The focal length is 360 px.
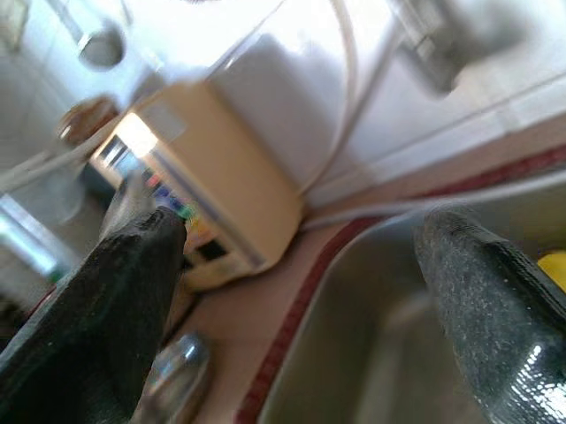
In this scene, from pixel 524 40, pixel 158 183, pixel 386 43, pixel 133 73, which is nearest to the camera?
pixel 524 40

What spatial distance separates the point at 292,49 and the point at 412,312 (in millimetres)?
372

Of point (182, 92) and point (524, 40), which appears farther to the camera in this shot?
point (182, 92)

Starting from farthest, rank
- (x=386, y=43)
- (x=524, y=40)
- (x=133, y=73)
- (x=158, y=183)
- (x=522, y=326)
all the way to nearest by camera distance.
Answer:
1. (x=133, y=73)
2. (x=158, y=183)
3. (x=386, y=43)
4. (x=524, y=40)
5. (x=522, y=326)

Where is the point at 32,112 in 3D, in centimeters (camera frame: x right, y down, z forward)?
(-55.6, -21.3, 79.4)

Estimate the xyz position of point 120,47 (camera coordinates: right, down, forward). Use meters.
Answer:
(-0.257, -0.259, 0.570)

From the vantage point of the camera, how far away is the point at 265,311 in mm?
446

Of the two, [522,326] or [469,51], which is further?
[469,51]

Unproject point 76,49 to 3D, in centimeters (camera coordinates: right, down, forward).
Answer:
(-34.7, -27.0, 60.2)

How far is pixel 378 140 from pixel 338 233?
135 mm

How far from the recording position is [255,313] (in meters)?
0.460

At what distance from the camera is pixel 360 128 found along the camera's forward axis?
1.542 feet

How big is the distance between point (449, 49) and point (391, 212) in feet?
0.610

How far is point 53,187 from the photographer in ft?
1.814

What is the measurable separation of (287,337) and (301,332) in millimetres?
17

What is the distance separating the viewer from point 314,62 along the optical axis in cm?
44.3

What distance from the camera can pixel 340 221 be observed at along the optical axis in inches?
19.61

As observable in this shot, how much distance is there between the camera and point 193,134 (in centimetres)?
45.5

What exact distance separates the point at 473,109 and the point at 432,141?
58 mm

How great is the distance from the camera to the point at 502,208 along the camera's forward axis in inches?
13.69

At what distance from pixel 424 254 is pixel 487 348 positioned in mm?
31

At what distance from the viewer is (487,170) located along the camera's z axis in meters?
0.367

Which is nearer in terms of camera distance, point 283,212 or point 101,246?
point 101,246
